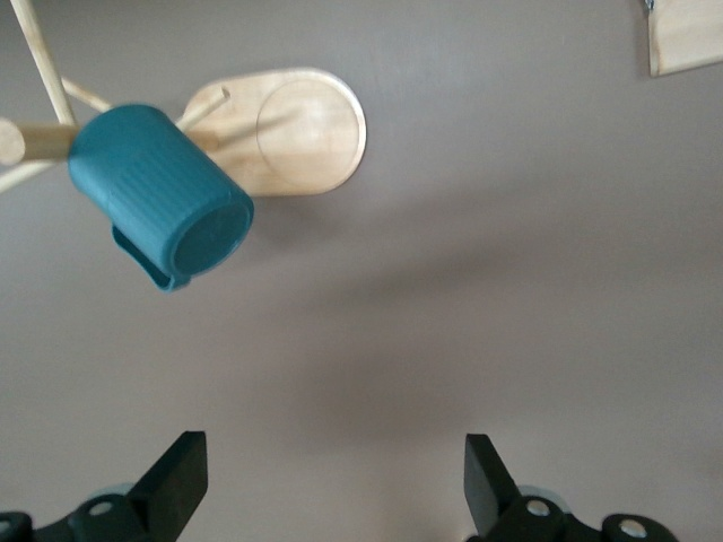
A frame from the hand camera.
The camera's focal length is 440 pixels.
<question>Nearer to camera: the point at (430, 138), or the cup near (158, 194)?</question>
<answer>the cup near (158, 194)</answer>
<question>Calculate the distance from the cup near (158, 194) to the point at (430, 138). Answer in cm.</question>
<answer>32.6 cm</answer>
<question>So is the point at (521, 288) further from the camera than 32 cm, would you say?</question>
<answer>yes</answer>
<question>Check which of the point at (585, 393) and the point at (76, 480) is farther from the camera.</question>
<answer>the point at (76, 480)</answer>
<question>Could you estimate how far the point at (630, 422) is from the camera? Answer in cm.</question>
<answer>59.5 cm</answer>
<question>From the camera, how far is the point at (528, 445)? Answer in cm.</question>
<answer>61.7 cm</answer>
<question>How far from the camera would you say the point at (646, 342) is? Answer in cm.</question>
<answer>55.8 cm</answer>
